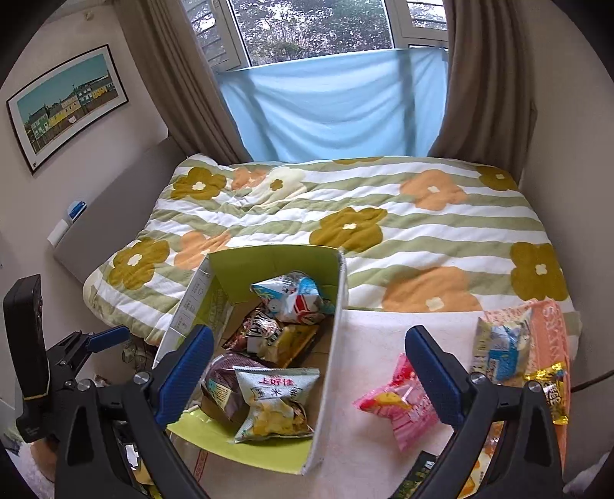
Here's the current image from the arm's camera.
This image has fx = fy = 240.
**What's the z-distance of the blue-and-yellow pack at (499, 346) from the camera? Give it in mm.**
about 237 millimetres

**If I'm looking through this camera, how far away is the pale cloth at (376, 346)? Give it in mm.**
about 359 millimetres

**Is the distance from the camera to the surface at (268, 103) greater than the distance to the pink pack at (395, 407)? Return a boolean.**
true

**the depth at the surface at (183, 434)? Give it in mm.**
about 212 millimetres

**Who's closer to the camera, the surface at (336, 96) or the surface at (320, 312)?**
the surface at (320, 312)

